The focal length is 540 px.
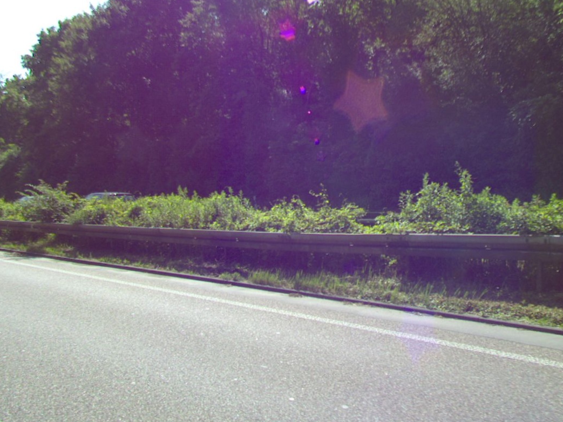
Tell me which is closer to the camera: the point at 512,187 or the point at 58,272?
the point at 58,272

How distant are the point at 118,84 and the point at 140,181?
25.5 feet

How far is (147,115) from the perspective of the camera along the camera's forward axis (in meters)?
44.7

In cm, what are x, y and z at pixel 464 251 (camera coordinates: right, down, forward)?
(245, 53, 704)

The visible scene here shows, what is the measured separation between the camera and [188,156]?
39.2m

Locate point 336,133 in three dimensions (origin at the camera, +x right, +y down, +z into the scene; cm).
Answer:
(326, -445, 3116)

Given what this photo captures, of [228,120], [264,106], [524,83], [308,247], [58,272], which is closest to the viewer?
[308,247]

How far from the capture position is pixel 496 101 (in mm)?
24433

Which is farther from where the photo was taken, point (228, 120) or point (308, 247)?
point (228, 120)

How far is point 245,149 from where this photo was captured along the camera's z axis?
117 feet

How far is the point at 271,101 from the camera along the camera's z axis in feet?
120

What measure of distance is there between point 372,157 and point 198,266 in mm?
19064

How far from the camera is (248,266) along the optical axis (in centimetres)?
1011

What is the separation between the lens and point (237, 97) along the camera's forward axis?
113 feet

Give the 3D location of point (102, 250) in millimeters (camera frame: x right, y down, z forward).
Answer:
(-4611, 993, 14484)

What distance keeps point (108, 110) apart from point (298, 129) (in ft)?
68.1

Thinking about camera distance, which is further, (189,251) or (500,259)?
(189,251)

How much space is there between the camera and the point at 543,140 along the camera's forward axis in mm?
21557

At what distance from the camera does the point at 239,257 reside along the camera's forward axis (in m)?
11.0

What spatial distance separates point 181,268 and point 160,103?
3583 cm

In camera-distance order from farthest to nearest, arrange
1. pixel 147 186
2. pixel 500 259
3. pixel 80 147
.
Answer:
pixel 80 147
pixel 147 186
pixel 500 259

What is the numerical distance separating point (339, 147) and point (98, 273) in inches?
818

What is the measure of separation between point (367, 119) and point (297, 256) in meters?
22.0
